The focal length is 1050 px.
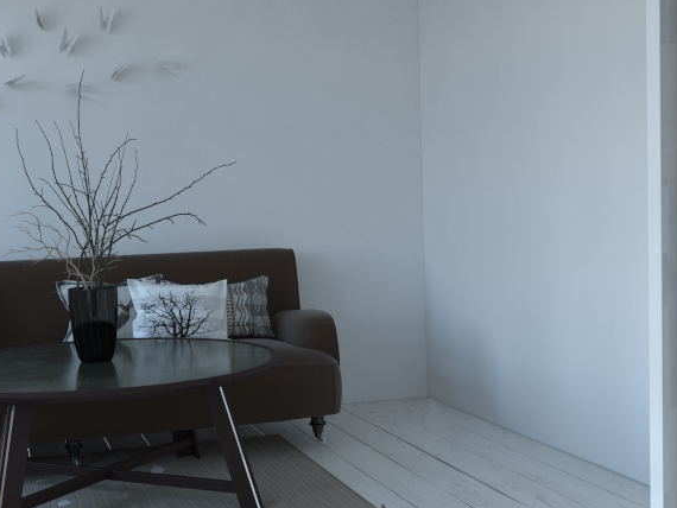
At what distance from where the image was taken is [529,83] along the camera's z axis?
449 cm

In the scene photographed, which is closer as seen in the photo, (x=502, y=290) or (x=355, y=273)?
(x=502, y=290)

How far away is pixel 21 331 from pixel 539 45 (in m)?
2.54

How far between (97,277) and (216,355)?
52 cm

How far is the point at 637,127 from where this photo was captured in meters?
3.80

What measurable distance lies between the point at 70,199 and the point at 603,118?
2.47 m

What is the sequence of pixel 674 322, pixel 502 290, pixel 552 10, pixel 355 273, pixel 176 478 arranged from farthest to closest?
pixel 355 273 → pixel 502 290 → pixel 552 10 → pixel 176 478 → pixel 674 322

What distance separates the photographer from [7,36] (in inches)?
191

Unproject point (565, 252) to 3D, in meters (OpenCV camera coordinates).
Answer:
(0.90, -0.01, 4.27)

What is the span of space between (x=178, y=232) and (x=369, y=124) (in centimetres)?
114

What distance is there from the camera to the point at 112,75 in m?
4.99

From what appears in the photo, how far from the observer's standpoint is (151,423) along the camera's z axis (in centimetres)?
415

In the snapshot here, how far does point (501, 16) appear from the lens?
15.4ft

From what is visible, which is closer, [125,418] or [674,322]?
[674,322]

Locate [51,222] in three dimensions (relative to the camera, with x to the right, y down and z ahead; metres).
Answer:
(-1.37, -0.15, 4.95)

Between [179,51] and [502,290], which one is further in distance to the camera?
[179,51]

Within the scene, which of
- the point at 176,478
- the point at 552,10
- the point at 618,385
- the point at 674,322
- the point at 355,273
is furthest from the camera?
the point at 355,273

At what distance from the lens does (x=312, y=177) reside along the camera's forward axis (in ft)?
17.6

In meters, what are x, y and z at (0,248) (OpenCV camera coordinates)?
(-1.60, -0.03, 4.87)

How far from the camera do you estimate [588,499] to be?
365 cm

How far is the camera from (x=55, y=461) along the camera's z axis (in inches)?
170

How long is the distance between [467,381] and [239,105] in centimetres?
176

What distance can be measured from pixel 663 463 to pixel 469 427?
10.5 feet
